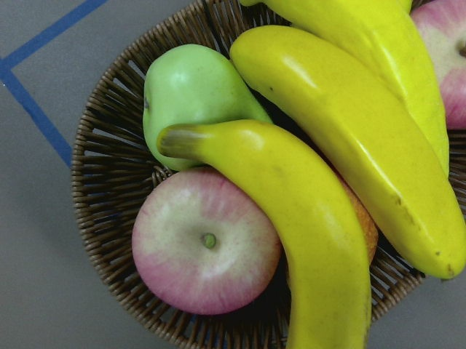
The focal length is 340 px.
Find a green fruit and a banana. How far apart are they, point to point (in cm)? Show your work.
Green fruit: at (193, 85), depth ≈ 18.0 cm
Banana: at (352, 116), depth ≈ 15.6 cm
Difference across the image ≈ 7.9 cm
Depth difference = 18.0 − 15.6 = 2.4 cm
Straight-line distance = √(difference across the image² + depth difference²) = √(7.9² + 2.4²) = 8.3 cm
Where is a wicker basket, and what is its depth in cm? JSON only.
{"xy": [115, 170], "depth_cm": 22.5}
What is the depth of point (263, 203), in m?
0.160
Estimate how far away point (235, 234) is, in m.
0.168
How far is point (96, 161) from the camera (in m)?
0.215
